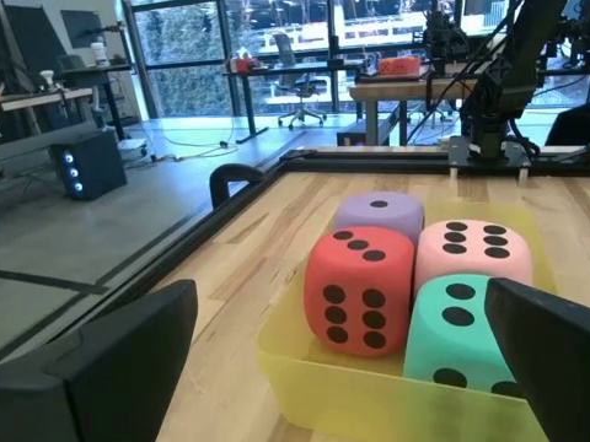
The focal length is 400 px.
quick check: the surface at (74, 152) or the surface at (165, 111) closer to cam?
the surface at (74, 152)

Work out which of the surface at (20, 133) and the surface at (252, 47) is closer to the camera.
the surface at (20, 133)

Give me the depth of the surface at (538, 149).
approximately 65 cm

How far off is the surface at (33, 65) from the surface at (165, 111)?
approximately 209 cm

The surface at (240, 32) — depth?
approximately 472 cm

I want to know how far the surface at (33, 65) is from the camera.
approximately 347 cm

